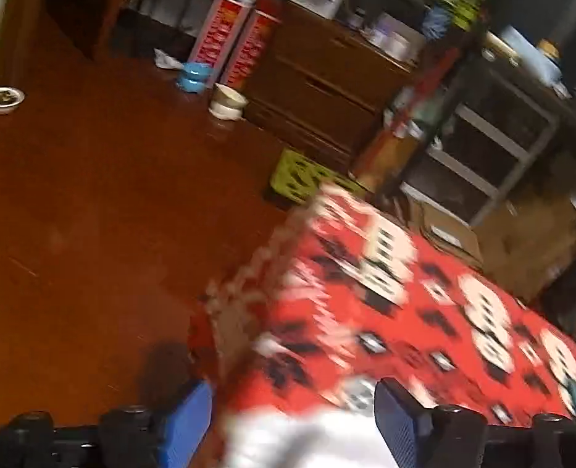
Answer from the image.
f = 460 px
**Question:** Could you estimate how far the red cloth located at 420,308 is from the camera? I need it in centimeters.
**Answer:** 36.7 cm

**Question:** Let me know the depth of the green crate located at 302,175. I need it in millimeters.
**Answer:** 1480 mm

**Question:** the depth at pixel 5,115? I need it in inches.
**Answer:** 44.0 in

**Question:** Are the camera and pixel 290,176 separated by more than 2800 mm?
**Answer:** no

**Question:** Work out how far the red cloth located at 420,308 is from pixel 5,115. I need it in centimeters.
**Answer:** 127.1 cm

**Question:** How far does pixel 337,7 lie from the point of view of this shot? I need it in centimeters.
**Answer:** 152.7 cm

